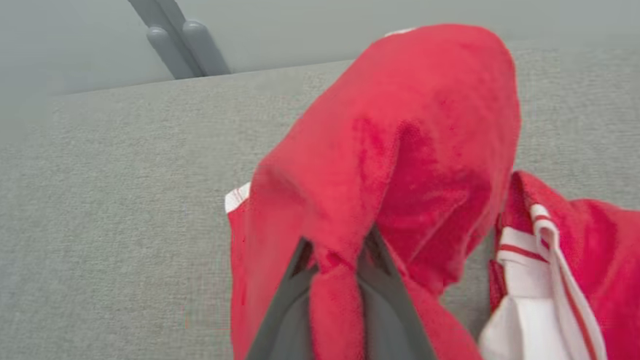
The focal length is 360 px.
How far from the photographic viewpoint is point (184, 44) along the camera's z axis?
0.63 m

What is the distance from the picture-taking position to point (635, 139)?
234 millimetres

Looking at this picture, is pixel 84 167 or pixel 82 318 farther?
pixel 84 167

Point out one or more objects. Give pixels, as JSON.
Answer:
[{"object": "red garment", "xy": [399, 143]}]

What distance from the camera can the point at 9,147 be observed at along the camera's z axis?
332 mm

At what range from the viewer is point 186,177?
0.889 ft

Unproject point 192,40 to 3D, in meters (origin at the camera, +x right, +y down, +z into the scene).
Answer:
(-0.216, -0.236, 0.617)

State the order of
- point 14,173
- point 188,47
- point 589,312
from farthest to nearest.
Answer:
point 188,47 → point 14,173 → point 589,312

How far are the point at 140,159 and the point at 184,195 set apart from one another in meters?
0.06

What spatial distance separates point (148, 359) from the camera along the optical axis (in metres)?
0.21

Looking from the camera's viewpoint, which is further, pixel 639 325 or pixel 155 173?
pixel 155 173

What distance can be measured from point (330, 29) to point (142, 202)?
1.426 ft

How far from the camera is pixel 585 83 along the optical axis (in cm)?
26.8

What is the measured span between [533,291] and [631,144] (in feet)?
0.48

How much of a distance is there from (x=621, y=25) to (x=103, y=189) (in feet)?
2.34

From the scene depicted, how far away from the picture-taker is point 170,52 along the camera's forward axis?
2.087 feet

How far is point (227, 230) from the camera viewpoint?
240mm

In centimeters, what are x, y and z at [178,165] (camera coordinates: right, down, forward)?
(-10.9, -1.1, 27.9)
